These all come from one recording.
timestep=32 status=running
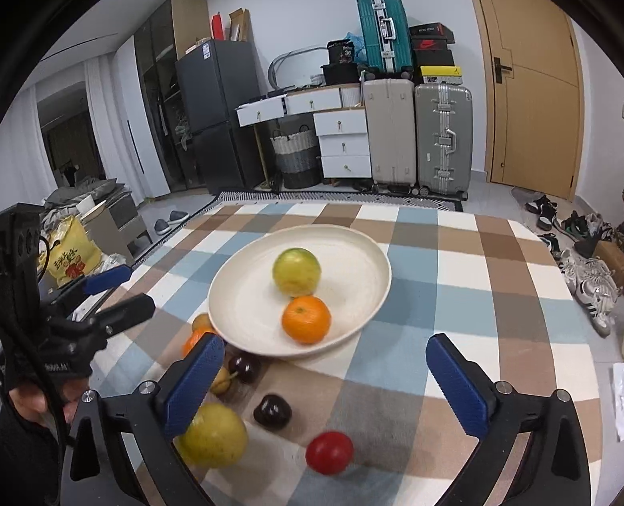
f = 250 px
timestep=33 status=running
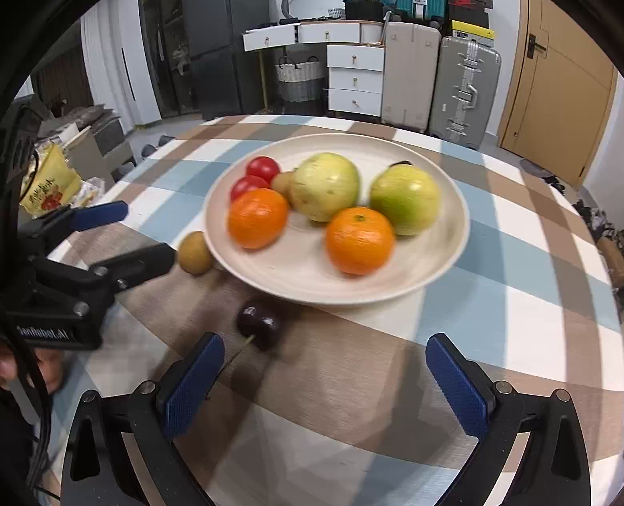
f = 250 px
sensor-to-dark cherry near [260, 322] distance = 136 mm
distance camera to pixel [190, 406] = 68 mm
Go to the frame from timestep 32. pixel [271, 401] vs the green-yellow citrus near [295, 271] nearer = Pixel [271, 401]
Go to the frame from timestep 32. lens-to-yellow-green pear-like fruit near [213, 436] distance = 129 mm
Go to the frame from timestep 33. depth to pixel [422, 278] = 144 mm
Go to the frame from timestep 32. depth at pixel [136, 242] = 1872 mm
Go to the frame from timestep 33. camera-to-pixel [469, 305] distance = 151 mm
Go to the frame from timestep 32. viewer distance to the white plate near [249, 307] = 296 mm
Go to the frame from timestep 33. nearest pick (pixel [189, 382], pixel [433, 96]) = Pixel [189, 382]
